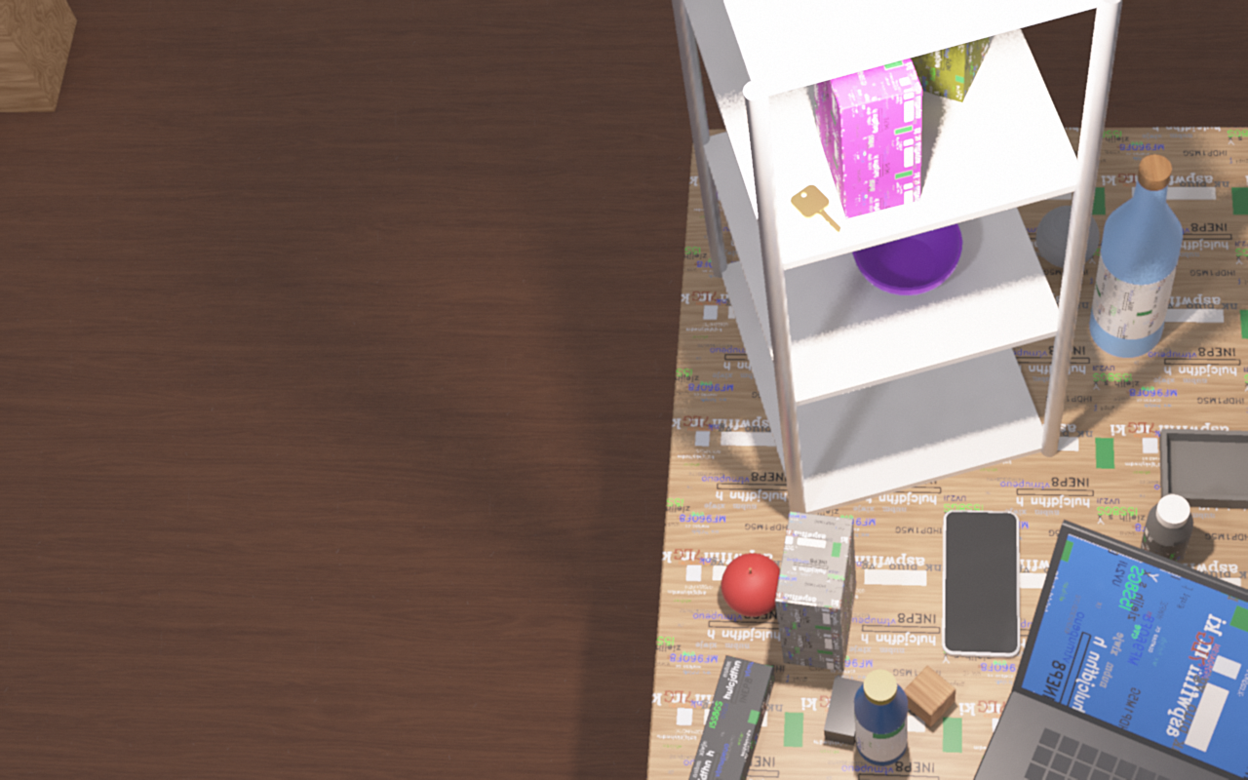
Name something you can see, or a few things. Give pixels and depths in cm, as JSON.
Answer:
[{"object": "bottle", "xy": [880, 719], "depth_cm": 196.2}, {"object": "box", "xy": [816, 590], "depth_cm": 198.7}]

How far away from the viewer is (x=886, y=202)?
1766 millimetres

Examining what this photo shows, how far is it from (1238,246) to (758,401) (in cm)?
54.6

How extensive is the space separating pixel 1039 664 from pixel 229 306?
1773mm

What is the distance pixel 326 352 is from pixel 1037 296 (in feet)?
5.29

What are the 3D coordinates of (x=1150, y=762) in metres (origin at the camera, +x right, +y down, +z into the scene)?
(0.501, 0.355, 2.027)

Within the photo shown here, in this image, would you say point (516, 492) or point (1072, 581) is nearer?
point (1072, 581)

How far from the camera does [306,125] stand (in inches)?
141.00

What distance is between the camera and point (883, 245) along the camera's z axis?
2.04m

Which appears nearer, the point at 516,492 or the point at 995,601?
the point at 995,601

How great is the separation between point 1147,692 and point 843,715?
288 mm

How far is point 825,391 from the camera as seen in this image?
6.495 feet

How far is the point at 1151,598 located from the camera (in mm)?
1945

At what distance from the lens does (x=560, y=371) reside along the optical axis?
3.30m

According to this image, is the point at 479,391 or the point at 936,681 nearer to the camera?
the point at 936,681

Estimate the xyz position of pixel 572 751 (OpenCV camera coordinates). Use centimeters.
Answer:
(-7.2, 51.1, 300.8)

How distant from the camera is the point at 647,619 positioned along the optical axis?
121.63 inches

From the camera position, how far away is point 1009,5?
1558 millimetres
